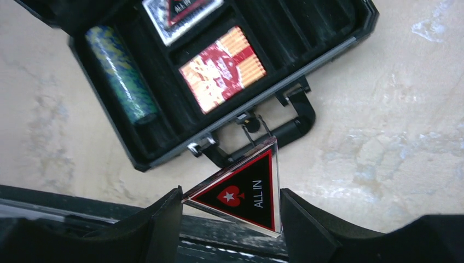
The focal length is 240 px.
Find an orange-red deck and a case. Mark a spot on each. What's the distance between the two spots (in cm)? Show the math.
Orange-red deck: pixel (221, 68), depth ~ 28.3 cm
Case: pixel (306, 22), depth ~ 26.8 cm
Offset in the image plane ~ 10.9 cm
Depth offset = 28.3 - 26.8 = 1.5 cm
Distance = sqrt(offset in the image plane**2 + depth offset**2) = sqrt(10.9**2 + 1.5**2) = 11.0 cm
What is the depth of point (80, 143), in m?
0.396
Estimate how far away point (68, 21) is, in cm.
30.1
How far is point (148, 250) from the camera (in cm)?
7.6
